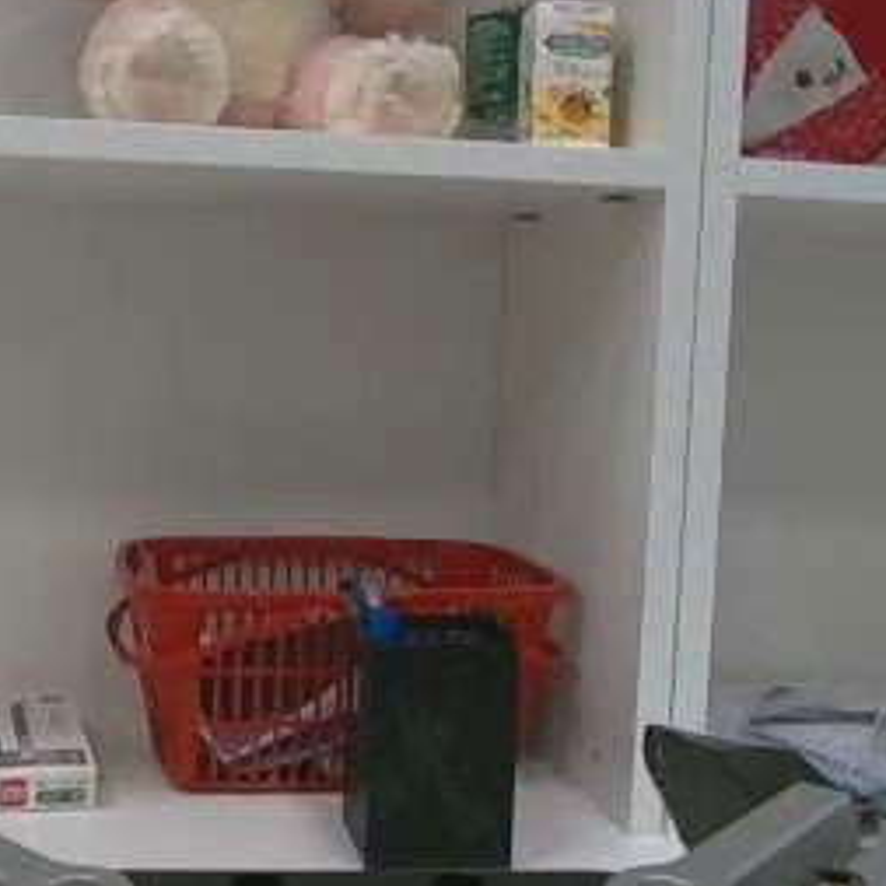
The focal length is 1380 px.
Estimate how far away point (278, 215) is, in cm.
86.7
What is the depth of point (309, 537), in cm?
88.8
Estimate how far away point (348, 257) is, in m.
0.885
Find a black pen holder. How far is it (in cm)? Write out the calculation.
Location: (432, 737)
Endpoints: (351, 736), (515, 744)
Span in the image = sqrt((515 - 351)**2 + (744 - 736)**2) = 164 px
Physical span ~ 7.6 cm
Distance from the camera = focal length * physical span / span in the image = 1380 * 7.6 / 164 = 64.0 cm
